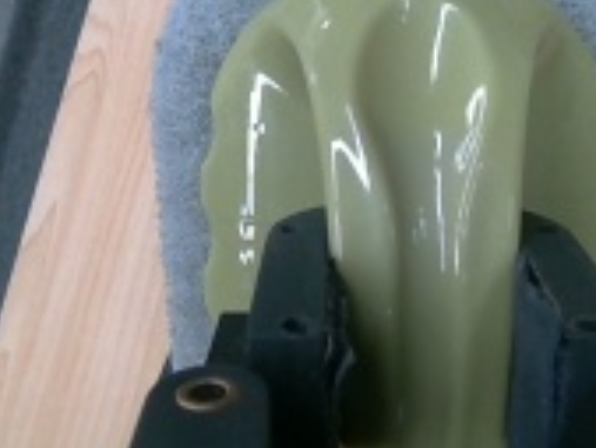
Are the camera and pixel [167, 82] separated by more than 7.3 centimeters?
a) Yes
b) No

a

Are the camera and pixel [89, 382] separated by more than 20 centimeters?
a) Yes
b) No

a

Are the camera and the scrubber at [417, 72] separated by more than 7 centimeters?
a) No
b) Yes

b

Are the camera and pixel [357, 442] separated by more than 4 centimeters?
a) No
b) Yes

b

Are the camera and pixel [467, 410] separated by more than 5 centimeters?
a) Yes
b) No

a

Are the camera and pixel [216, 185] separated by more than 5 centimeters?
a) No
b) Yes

b

